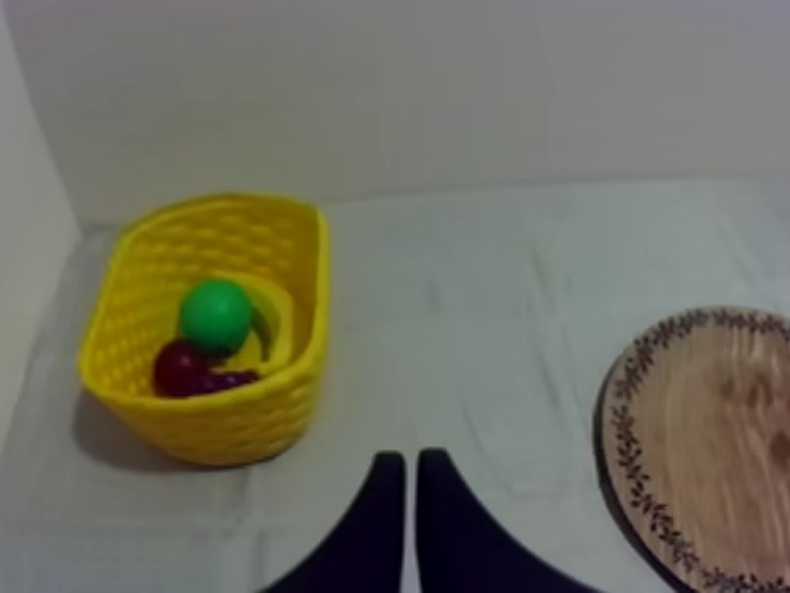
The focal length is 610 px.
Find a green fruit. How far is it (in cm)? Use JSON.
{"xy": [216, 305], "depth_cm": 49.0}
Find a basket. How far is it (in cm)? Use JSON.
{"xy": [205, 237], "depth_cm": 53.4}
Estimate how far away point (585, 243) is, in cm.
60.9
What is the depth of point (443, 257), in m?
0.611
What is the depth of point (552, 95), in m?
0.616
